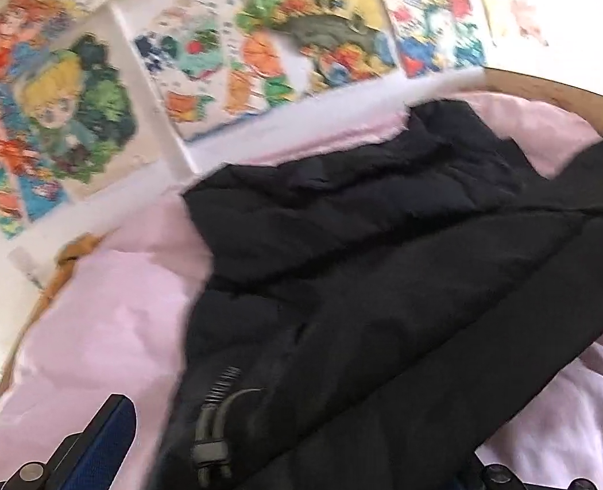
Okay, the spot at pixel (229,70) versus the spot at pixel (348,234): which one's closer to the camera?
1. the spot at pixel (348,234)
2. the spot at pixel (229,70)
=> 1. the spot at pixel (348,234)
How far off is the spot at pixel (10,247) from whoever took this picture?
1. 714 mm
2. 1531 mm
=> 1. 714 mm
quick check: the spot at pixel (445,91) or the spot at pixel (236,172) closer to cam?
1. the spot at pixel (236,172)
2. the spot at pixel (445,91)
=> 1. the spot at pixel (236,172)
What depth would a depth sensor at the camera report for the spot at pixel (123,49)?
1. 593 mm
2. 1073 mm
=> 1. 593 mm
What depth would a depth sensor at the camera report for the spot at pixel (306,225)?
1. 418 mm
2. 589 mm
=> 1. 418 mm
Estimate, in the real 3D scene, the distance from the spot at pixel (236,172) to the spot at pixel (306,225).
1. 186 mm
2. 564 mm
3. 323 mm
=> 1. 186 mm
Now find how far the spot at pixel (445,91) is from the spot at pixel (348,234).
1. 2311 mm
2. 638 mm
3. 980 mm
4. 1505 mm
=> 2. 638 mm
